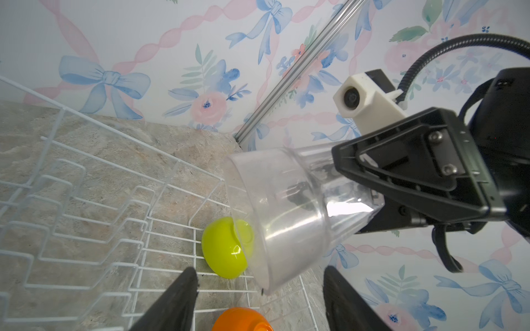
Aim at the orange bowl located at (240, 319) image vertical direction - down
measured fingertip distance to the dish rack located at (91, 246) - 0.283m
forward gap from the fingertips along the approach axis to the lime-green bowl located at (225, 259) - 0.161m
L/R of the lime-green bowl located at (225, 259) w.r.t. gripper - left
lateral correction for the orange bowl located at (240, 319) - left
